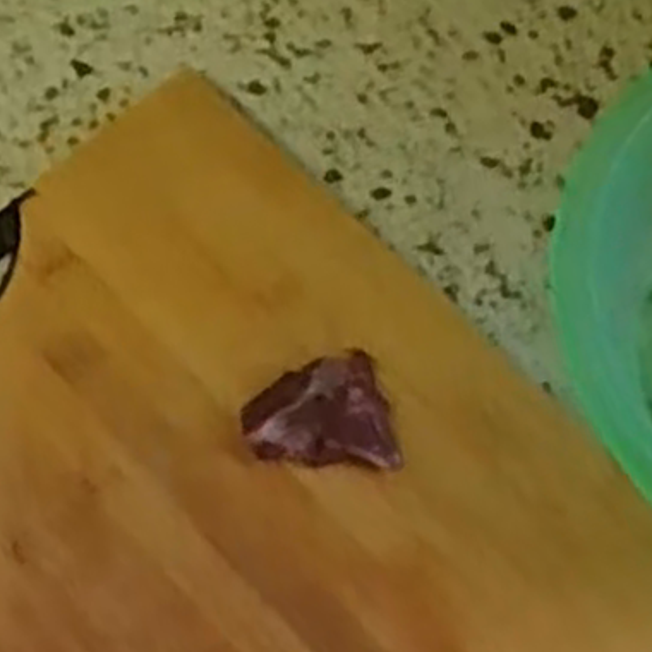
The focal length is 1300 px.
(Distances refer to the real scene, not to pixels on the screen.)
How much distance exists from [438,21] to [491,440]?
0.20 m

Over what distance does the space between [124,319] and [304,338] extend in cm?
6.9

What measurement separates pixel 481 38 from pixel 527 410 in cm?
17.8

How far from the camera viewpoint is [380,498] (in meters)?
0.47

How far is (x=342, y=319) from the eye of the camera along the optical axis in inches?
19.72

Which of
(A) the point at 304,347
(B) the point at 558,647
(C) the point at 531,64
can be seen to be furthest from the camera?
(C) the point at 531,64

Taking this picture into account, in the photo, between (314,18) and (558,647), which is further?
(314,18)

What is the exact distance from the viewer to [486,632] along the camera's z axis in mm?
446

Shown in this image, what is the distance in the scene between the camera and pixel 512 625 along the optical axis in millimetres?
447

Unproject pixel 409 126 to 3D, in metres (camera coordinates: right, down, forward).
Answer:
(0.036, -0.086, 0.560)

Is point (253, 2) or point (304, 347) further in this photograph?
point (253, 2)

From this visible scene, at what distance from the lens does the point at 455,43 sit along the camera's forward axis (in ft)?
1.89

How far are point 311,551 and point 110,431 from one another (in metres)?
0.09

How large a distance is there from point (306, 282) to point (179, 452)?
0.273 ft

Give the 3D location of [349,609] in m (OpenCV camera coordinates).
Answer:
(0.008, 0.099, 0.452)

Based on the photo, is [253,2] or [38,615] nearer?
[38,615]

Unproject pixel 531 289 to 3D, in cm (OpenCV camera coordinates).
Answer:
(8.3, -1.5, 52.6)

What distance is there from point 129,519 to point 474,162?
0.21 m

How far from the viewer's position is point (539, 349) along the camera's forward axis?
513 mm

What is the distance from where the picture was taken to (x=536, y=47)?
0.57 m

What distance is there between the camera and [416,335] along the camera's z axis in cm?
50.8

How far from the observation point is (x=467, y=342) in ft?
1.69

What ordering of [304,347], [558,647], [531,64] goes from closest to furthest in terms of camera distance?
[558,647]
[304,347]
[531,64]
